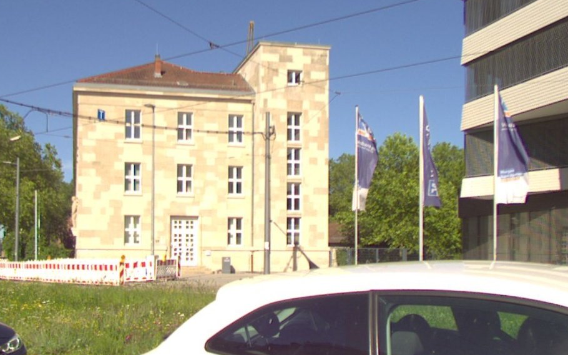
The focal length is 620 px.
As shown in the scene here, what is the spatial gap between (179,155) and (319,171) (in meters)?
9.69

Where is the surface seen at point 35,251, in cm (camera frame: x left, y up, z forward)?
(1984, -556, 4715)

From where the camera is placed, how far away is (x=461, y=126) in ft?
124

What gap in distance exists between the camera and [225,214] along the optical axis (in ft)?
141

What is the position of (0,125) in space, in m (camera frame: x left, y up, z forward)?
(31.05, 5.80, 65.27)

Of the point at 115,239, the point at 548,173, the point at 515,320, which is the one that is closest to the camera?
the point at 515,320

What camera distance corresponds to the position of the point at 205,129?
142 feet

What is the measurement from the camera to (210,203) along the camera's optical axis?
42.9 meters

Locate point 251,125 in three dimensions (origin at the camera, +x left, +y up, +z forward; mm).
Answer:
(2364, 3555, 44466)

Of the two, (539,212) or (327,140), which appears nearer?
(539,212)

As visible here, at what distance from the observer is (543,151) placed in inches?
1363

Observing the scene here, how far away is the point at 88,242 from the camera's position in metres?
39.8

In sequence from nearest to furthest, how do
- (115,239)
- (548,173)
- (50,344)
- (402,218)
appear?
(50,344), (548,173), (115,239), (402,218)

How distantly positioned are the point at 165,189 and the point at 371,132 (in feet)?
66.4

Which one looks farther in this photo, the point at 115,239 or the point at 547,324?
the point at 115,239

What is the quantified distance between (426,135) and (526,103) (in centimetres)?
1118

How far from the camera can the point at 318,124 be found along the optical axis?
44.6 m

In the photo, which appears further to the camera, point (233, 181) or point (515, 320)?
point (233, 181)

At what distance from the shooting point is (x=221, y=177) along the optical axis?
43.3m

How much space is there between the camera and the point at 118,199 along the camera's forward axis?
40780 millimetres

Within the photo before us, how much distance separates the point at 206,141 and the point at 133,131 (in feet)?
16.5

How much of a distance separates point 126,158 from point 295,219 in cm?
1224

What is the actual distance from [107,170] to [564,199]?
2663cm
